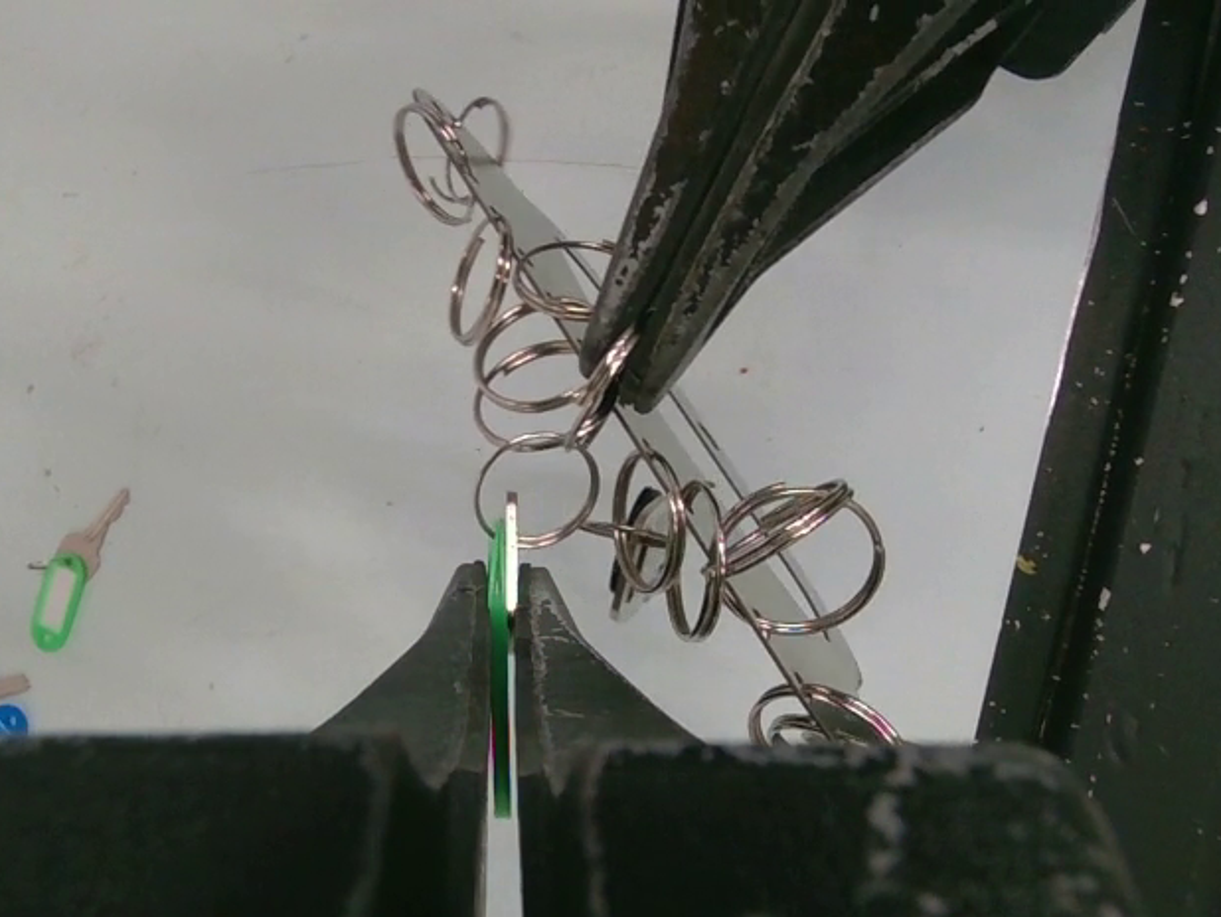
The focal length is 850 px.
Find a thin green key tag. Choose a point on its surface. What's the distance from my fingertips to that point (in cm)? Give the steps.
Where the fingertips would meet: pixel (508, 584), depth ≈ 14.9 cm
Thin green key tag: pixel (66, 572), depth ≈ 41.0 cm
Ahead = object depth − fingertip depth = 41.0 − 14.9 = 26.1 cm
Right of the fingertips ≈ -21.7 cm
Down from the fingertips ≈ 2.8 cm
Straight-line distance = √(ahead² + right² + down²) = √(26.1² + (-21.7)² + 2.8²) = 34.1 cm
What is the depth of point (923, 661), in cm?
29.4
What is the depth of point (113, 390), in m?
0.42
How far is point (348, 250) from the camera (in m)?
0.39
